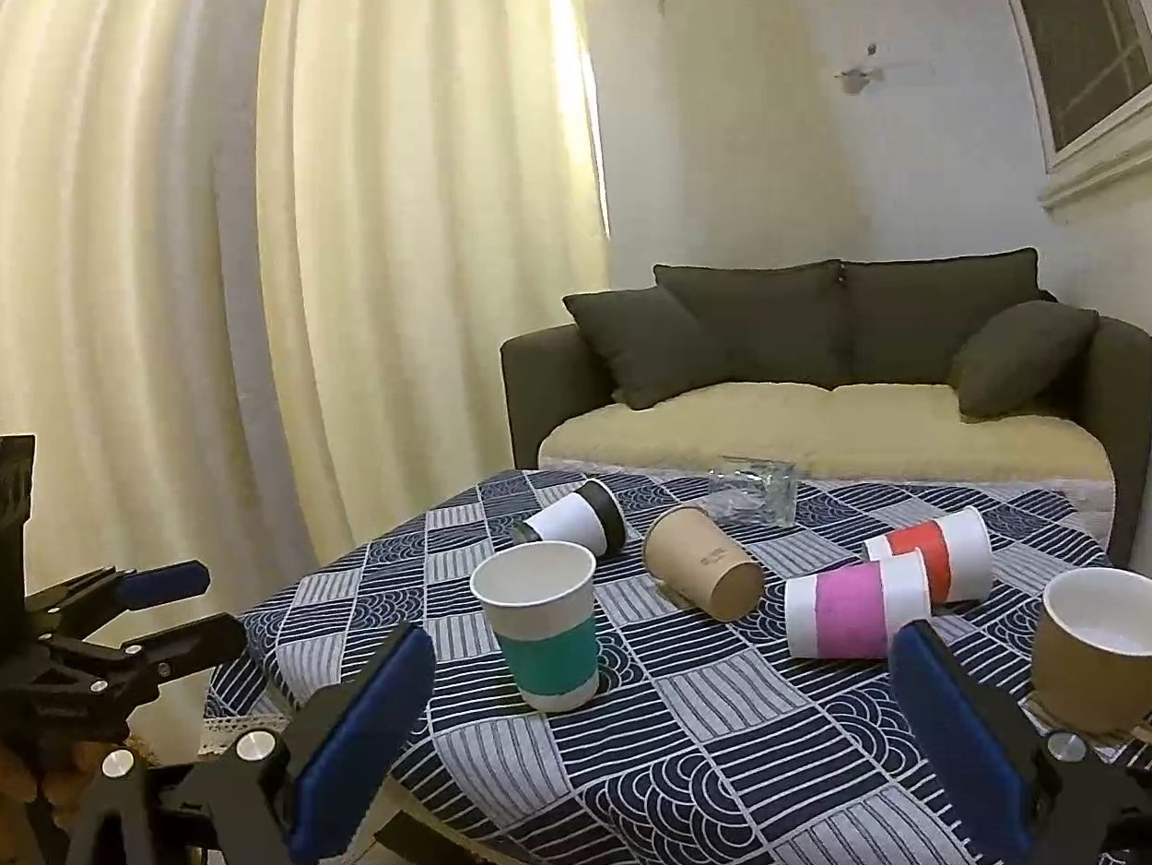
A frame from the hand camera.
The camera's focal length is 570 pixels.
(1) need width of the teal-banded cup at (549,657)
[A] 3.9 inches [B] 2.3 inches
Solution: B
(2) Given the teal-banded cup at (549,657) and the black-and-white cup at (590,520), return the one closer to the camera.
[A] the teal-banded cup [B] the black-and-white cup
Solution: A
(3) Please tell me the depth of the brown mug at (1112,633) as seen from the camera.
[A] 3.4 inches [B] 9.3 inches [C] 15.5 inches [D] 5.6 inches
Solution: B
